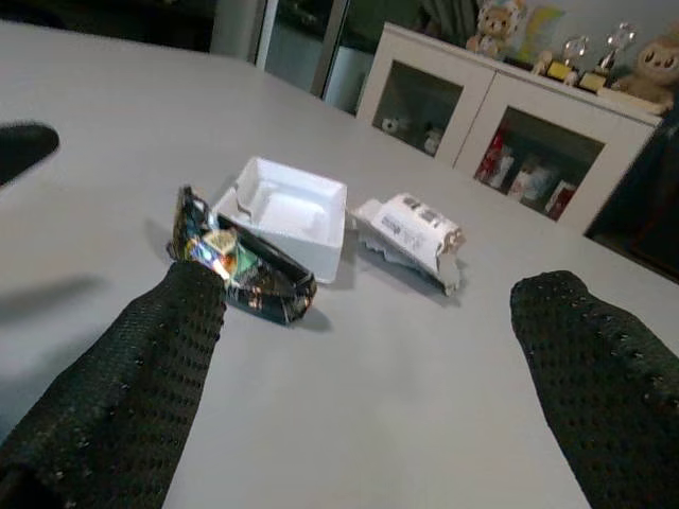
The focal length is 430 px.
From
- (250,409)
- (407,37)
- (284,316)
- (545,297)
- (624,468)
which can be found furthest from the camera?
(407,37)

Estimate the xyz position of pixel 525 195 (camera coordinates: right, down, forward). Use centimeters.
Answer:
(47.5, -14.5, 107.4)

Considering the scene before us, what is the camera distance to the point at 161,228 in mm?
325

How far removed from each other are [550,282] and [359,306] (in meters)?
0.234

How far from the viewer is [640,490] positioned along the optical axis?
64mm

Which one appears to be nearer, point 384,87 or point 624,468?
point 624,468

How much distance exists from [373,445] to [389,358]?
69 millimetres

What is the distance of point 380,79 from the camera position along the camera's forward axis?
1188 millimetres

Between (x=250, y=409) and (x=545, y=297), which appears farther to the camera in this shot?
(x=250, y=409)

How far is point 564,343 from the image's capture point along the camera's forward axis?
0.080 m

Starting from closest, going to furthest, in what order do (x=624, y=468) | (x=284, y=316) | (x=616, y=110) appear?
(x=624, y=468)
(x=284, y=316)
(x=616, y=110)

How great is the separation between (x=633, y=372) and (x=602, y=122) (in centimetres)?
102.3

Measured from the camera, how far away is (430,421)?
241 mm

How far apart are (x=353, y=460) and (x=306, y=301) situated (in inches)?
3.98

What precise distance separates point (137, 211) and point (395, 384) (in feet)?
0.772

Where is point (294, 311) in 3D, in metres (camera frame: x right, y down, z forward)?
(-0.028, 0.037, 0.272)

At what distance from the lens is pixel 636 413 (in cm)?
6.4

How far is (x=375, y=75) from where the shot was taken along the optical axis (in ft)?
3.926

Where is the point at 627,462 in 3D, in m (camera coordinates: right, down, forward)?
(0.045, 0.032, 0.066)

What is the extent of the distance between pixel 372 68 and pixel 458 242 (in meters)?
0.951

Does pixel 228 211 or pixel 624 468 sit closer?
pixel 624 468

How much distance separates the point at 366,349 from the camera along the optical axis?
278mm

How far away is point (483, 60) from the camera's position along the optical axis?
101.2 cm
